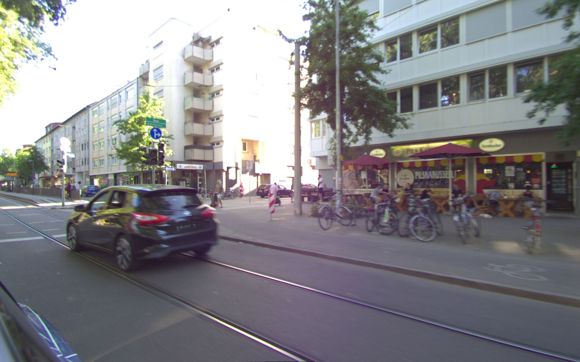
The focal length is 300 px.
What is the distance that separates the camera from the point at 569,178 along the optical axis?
1354 centimetres

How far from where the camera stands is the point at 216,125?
107ft

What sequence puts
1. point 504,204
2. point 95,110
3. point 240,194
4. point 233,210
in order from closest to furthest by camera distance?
point 233,210 → point 504,204 → point 240,194 → point 95,110

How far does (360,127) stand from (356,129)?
23cm

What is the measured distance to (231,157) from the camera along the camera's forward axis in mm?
32610

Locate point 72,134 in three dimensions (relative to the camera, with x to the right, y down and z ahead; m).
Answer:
(-44.30, -9.13, 62.55)

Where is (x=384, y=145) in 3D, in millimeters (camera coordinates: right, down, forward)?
(5631, -1898, 17099)

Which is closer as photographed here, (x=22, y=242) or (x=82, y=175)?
(x=22, y=242)

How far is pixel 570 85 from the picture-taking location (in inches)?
298

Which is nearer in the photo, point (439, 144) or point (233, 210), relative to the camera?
point (233, 210)

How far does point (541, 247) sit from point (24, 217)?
800 inches

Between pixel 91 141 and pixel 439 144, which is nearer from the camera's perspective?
pixel 439 144

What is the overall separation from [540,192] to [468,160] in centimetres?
294

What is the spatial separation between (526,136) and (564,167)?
2.45m

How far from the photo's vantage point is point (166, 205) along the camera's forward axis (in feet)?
15.2

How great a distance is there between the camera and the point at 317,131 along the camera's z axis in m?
23.2

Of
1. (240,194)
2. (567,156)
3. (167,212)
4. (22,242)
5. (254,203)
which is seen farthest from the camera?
(254,203)

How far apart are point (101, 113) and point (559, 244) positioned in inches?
2264

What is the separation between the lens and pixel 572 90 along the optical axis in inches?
275

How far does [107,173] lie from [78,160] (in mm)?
18439

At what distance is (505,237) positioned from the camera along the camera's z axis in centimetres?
766

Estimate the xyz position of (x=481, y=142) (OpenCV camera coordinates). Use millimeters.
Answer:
(9031, -1657, 13851)

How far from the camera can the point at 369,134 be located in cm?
1664
